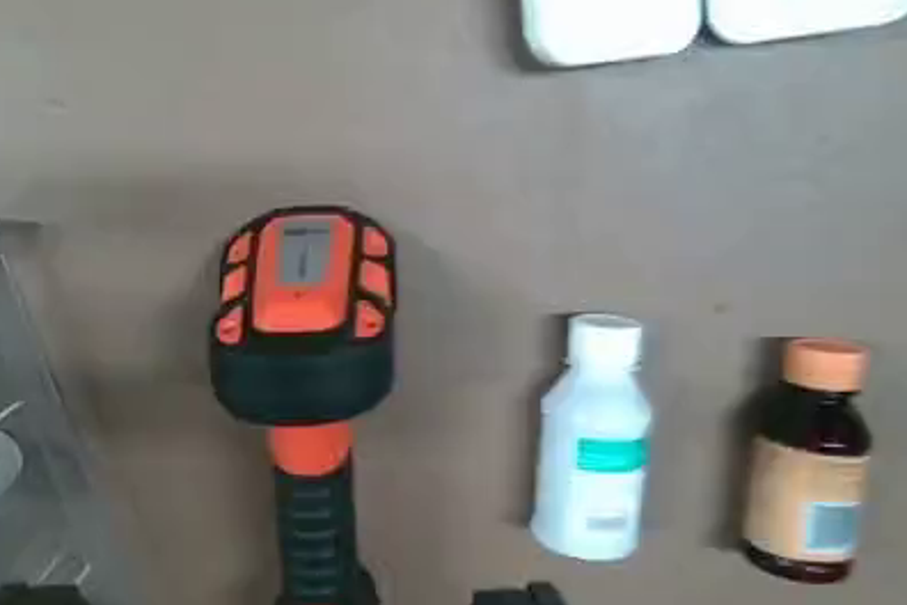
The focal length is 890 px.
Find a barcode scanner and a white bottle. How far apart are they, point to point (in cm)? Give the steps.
Barcode scanner: pixel (301, 434), depth ≈ 32.7 cm
White bottle: pixel (594, 438), depth ≈ 36.5 cm
Difference in the image plane ≈ 11.9 cm
Depth difference = 36.5 - 32.7 = 3.8 cm
Total distance = sqrt(difference in the image plane^2 + depth difference^2) = sqrt(11.9^2 + 3.8^2) = 12.5 cm
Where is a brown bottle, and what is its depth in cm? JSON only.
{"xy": [802, 464], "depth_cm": 36.5}
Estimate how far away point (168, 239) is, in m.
0.397
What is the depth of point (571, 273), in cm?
39.2
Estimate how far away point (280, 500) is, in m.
0.343
